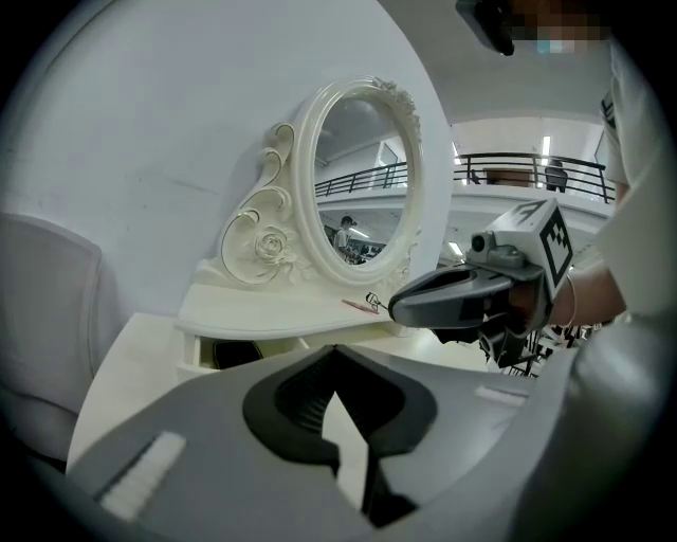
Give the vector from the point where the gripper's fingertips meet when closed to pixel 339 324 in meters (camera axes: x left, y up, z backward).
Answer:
(0.001, -0.047, -0.169)

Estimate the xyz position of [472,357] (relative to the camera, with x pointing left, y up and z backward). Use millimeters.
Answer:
(-511, -330, -441)

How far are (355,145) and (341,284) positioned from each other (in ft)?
1.28

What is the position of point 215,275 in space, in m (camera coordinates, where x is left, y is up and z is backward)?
(0.204, -0.012, -0.236)

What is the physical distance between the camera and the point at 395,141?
47.1 centimetres

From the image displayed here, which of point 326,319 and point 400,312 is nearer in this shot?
point 400,312

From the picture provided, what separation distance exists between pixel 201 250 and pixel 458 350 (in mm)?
831

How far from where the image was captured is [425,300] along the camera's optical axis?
4.52 inches

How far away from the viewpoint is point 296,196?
0.28m

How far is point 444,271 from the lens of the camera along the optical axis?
0.15 m

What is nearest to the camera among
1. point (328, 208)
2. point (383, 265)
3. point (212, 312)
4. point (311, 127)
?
point (212, 312)

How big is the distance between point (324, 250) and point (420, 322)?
264 mm

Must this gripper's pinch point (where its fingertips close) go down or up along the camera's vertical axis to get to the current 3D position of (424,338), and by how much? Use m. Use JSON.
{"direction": "down", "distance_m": 0.217}

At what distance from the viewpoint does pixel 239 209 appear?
0.784 ft

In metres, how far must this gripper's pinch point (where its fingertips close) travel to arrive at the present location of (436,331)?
0.09

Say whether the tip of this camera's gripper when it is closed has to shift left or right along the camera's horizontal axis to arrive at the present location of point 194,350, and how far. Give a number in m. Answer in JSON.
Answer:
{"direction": "left", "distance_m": 0.156}

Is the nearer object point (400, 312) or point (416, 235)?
point (400, 312)

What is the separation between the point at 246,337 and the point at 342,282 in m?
0.28

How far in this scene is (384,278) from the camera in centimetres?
53.9

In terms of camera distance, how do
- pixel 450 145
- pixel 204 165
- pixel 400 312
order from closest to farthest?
pixel 400 312 → pixel 204 165 → pixel 450 145

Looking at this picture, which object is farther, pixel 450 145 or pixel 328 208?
pixel 450 145

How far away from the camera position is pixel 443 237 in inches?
38.03

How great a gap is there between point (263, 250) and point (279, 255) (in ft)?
0.11

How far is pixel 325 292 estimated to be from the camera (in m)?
0.40

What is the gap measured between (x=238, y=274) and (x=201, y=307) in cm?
9.7

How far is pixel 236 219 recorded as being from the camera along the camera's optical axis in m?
0.23

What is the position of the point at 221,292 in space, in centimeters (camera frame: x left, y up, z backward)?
(19.1, -4.0, -23.5)
